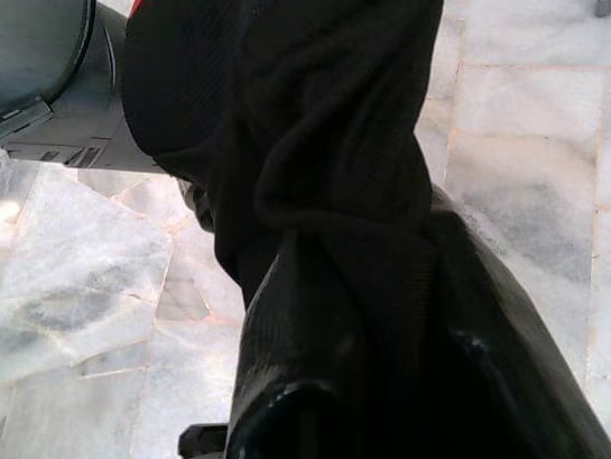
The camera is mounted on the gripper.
| depth to point (42,239) | 1.070 m |
| farther from viewpoint point (345,247) vs point (77,336) | Point (77,336) |
| point (181,352) camera distance | 0.874 m |
| point (129,340)-to-point (49,231) depth gap | 0.157 m |
| point (68,302) distance to camera | 0.988 m |
